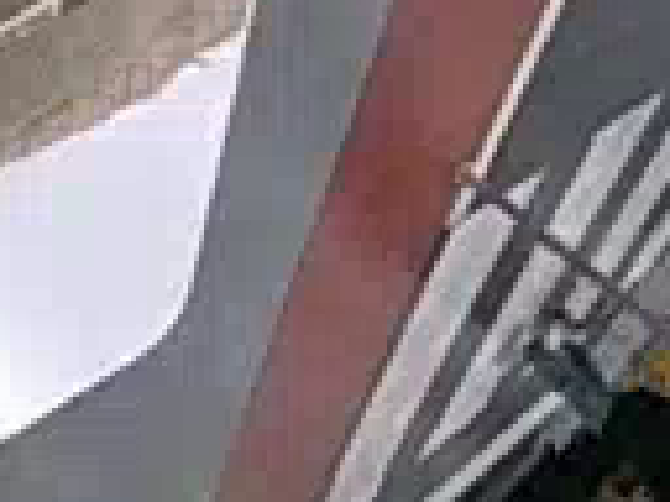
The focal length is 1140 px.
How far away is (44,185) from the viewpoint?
0.551 metres

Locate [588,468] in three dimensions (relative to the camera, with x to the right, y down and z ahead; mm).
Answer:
(2057, 1774, 9662)

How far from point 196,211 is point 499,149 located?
123.75 inches

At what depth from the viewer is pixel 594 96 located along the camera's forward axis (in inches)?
165.35

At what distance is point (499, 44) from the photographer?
3.157m

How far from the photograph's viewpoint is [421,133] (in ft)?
10.266

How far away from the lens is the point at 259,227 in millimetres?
2739

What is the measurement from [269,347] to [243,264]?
23.52 inches

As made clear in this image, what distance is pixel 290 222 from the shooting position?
2853mm

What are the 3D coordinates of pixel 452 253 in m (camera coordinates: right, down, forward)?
(0.407, 0.004, 4.101)

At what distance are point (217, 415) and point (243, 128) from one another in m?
1.248

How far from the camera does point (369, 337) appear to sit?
156.97 inches

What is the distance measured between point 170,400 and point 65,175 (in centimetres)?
251.3

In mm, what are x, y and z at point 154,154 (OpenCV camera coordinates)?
(-99, -53, 607)

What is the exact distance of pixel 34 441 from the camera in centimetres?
257.4

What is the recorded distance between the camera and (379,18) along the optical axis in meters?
2.502
